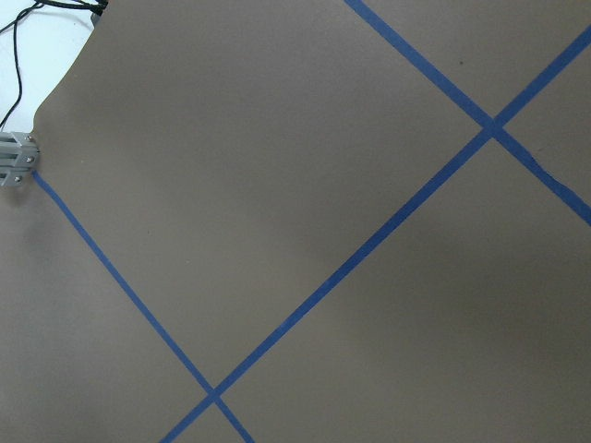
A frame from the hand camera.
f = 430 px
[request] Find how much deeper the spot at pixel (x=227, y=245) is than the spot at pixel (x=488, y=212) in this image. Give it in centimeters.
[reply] roughly 9.7 centimeters
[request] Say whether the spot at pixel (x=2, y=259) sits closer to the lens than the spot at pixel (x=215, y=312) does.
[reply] no
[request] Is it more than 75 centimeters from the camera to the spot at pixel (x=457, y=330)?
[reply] no
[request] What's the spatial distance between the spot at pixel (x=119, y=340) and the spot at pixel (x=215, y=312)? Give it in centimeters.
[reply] roughly 14.7 centimeters
